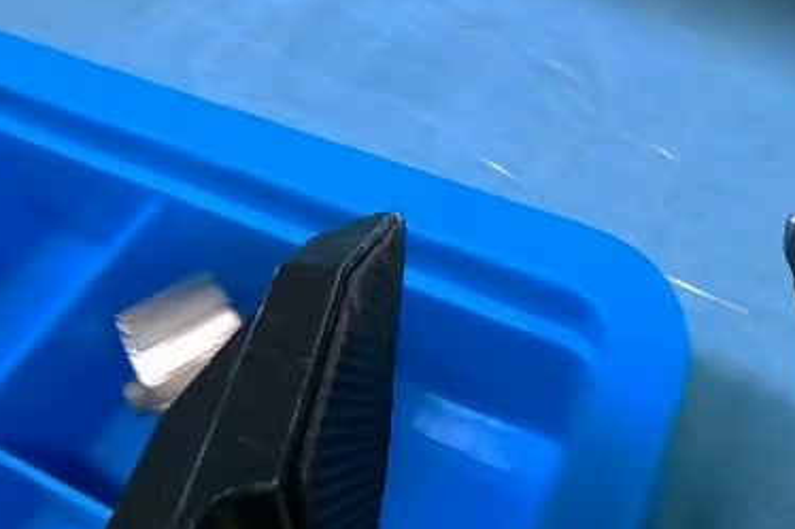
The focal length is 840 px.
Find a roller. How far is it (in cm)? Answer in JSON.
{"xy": [175, 332], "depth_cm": 15.6}
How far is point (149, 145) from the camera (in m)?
0.163
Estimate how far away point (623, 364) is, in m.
0.124
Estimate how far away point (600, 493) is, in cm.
11.4
